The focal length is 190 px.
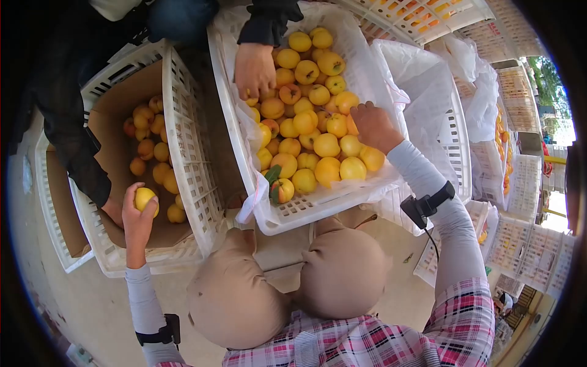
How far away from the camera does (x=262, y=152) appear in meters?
0.472

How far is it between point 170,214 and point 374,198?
0.575 meters

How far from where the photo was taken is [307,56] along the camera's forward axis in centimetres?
44.7

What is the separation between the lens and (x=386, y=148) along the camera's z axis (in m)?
0.303

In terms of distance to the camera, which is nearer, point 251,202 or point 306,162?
point 251,202

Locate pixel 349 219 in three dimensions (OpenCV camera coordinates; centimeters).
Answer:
(19.6, 10.9, 63.9)

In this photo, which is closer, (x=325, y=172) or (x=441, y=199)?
(x=441, y=199)

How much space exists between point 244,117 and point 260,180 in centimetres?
16.5

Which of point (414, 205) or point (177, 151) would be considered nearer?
point (177, 151)

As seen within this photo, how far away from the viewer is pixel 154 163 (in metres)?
0.467

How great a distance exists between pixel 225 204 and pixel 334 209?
1.227 feet

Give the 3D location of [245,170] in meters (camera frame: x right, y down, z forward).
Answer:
(-0.083, -0.031, 0.311)

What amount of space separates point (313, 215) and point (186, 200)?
0.230 metres

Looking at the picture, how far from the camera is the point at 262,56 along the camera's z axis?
252mm

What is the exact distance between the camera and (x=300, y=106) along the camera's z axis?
0.477 meters

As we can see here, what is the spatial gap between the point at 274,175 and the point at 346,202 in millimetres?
193

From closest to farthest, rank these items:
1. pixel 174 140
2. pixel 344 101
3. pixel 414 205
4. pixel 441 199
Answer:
pixel 441 199 < pixel 174 140 < pixel 414 205 < pixel 344 101

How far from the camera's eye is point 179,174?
273mm

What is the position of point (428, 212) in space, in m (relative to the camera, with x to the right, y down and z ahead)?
(0.235, 0.042, 0.264)

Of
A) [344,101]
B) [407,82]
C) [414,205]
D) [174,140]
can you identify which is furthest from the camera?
[407,82]

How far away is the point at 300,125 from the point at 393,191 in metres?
0.304

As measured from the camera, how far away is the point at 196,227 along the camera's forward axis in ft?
0.956

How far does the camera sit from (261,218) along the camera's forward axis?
32.4 cm
